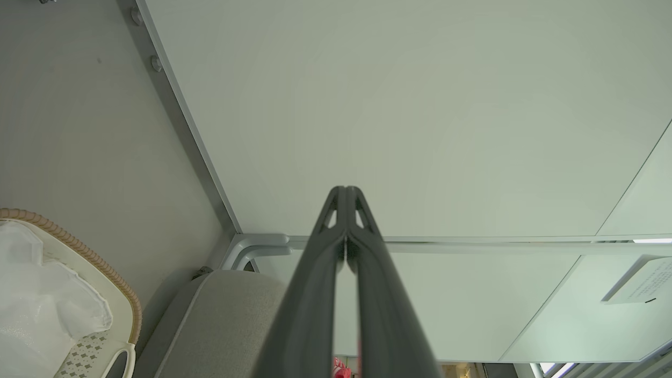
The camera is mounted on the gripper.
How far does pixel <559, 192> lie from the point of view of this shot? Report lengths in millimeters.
approx. 608 millimetres
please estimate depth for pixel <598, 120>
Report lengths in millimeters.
approx. 509 millimetres
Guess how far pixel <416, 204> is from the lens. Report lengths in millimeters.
approx. 664 millimetres
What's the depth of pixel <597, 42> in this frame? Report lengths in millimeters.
approx. 438 millimetres
